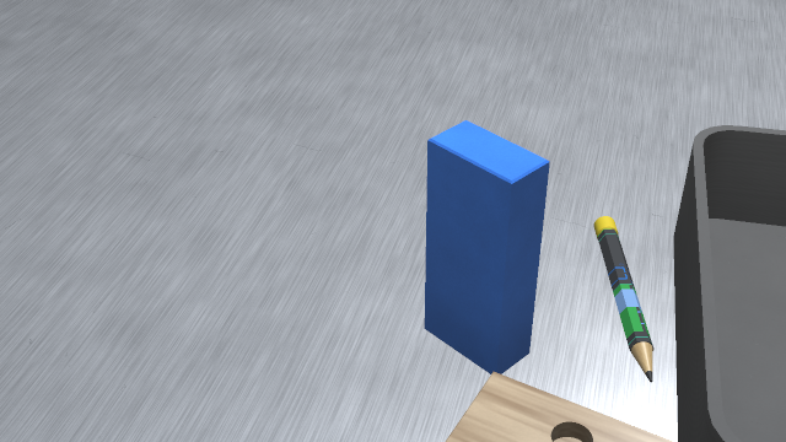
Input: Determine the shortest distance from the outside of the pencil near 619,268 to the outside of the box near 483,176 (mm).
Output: 41
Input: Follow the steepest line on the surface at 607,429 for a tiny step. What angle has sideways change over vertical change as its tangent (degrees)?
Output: 90
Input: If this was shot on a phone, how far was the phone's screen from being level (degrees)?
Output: 54
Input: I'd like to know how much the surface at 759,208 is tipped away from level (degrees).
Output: 90
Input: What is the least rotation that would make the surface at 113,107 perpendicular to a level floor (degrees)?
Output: 90
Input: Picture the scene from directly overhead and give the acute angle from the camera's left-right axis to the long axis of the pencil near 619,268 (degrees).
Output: 90
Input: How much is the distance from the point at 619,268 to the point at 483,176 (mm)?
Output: 121
